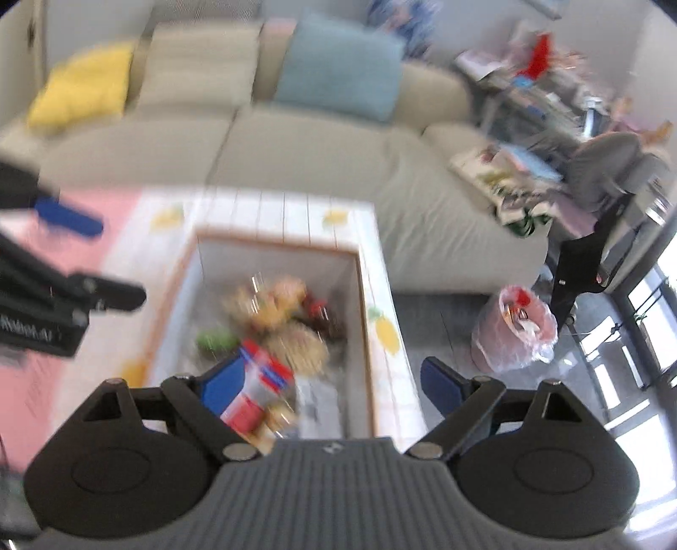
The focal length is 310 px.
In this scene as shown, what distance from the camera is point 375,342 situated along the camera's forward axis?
435mm

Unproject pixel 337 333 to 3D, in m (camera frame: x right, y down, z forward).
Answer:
(0.004, 0.058, 0.379)

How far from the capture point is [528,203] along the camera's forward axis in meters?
0.771

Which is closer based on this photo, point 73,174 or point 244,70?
point 73,174

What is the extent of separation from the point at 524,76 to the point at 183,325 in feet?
5.332

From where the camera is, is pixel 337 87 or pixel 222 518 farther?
pixel 337 87

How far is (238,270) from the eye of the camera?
1.344 ft

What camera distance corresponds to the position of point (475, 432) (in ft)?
0.209

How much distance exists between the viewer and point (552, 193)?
2.650 feet

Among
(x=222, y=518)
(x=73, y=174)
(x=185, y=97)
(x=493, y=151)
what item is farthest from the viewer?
(x=493, y=151)

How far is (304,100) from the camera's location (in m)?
0.946

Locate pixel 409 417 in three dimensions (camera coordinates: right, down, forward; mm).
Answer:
(95, 168, 370)

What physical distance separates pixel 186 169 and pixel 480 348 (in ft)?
2.928

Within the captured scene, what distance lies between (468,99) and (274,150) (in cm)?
93.6

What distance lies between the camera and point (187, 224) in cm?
51.7

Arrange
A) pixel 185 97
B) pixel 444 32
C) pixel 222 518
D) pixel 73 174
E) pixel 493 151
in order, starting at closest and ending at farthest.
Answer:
pixel 222 518 → pixel 73 174 → pixel 185 97 → pixel 493 151 → pixel 444 32

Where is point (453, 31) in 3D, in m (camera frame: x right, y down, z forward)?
(0.533, -1.136, 1.000)

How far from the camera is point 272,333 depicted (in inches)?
13.59

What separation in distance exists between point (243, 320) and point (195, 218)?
0.279 metres

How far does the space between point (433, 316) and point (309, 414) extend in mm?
798

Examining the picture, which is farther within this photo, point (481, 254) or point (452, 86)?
point (452, 86)

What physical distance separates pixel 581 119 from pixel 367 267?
1.434m

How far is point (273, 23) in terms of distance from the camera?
91.3 centimetres
